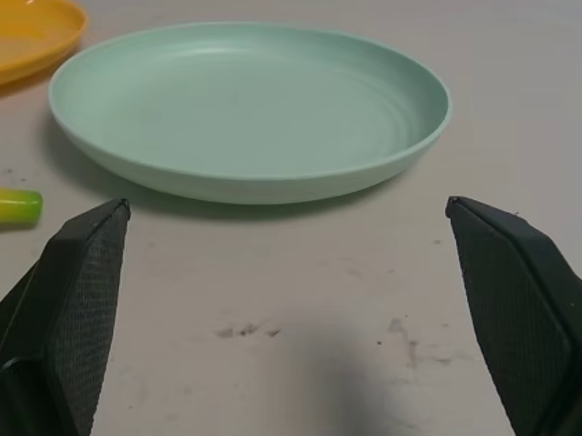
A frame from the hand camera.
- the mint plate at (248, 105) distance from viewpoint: 26.8 cm.
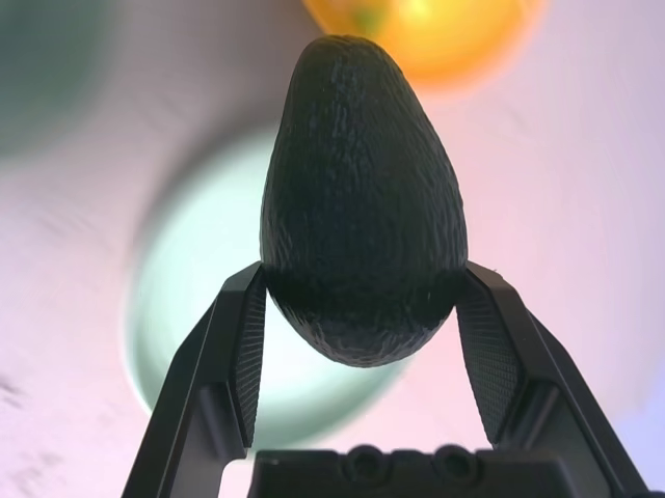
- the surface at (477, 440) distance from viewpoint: 39.8 cm.
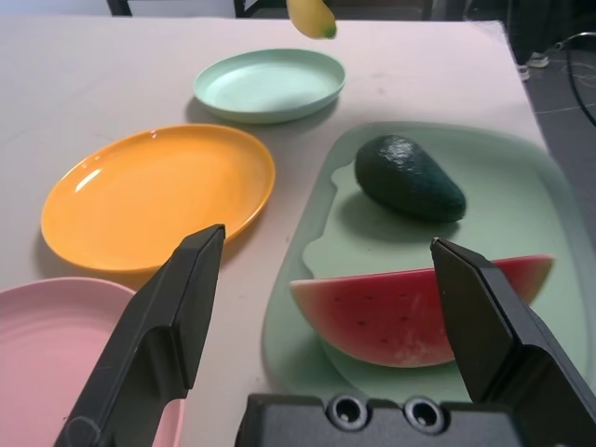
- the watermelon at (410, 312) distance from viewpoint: 16.5 cm.
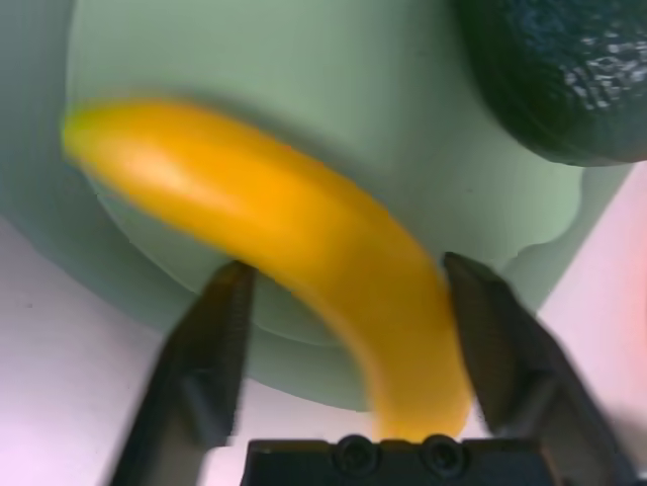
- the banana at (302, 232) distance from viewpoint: 10.4 cm.
